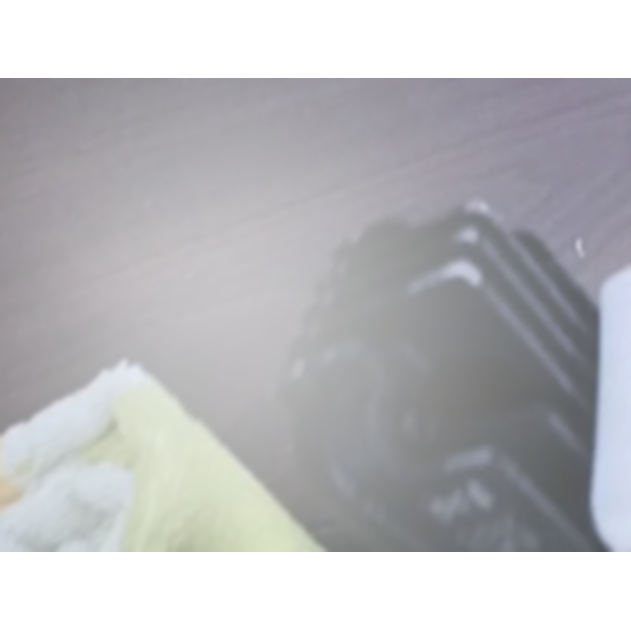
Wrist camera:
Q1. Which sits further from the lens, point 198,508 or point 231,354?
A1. Point 231,354 is the more distant one.

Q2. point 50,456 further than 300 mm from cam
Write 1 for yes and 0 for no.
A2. 0

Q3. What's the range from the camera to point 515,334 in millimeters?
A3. It's about 65 mm away.

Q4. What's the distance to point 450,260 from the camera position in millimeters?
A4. Point 450,260 sits about 68 mm away.

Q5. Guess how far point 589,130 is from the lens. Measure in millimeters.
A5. I'd say 264 mm.

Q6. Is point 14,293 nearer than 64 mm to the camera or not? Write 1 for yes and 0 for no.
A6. 0

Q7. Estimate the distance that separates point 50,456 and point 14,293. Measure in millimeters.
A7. My estimate is 42 mm.

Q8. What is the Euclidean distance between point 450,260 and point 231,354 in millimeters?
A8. 119 mm or so.

